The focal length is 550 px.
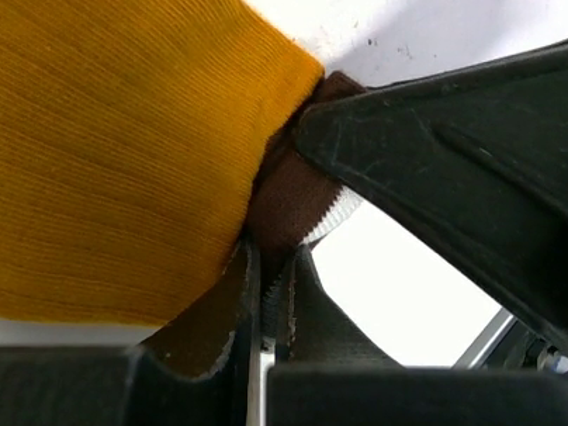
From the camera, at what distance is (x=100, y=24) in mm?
104

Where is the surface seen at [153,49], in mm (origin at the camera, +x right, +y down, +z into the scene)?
(-27, -34, 113)

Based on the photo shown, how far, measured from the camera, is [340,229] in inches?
7.50

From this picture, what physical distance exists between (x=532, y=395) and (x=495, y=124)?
9.5 cm

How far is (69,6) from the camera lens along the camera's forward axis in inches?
3.92

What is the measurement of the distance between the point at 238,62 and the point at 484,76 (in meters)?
0.056

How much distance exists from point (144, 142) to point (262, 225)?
0.125 feet

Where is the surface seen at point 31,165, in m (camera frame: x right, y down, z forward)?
(-0.048, -0.009, 0.105)

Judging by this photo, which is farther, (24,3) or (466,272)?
(466,272)

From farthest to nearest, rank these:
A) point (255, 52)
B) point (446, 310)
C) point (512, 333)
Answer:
point (512, 333) → point (446, 310) → point (255, 52)

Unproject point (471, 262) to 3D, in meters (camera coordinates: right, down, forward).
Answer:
(0.042, 0.011, 0.122)

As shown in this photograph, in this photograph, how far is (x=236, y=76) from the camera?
0.130 metres

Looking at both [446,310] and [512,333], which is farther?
[512,333]

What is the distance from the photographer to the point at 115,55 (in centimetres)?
10.8

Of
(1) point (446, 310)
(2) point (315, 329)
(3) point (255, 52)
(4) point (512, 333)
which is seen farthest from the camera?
(4) point (512, 333)

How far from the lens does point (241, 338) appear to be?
0.085 meters

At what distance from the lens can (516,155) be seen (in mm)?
117

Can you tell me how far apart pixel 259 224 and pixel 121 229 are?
35mm

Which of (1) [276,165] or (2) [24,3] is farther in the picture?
(1) [276,165]

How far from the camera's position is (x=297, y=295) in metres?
0.103

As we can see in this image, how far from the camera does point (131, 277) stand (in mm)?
128

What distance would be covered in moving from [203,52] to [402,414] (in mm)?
105

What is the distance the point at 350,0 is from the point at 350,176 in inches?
2.27
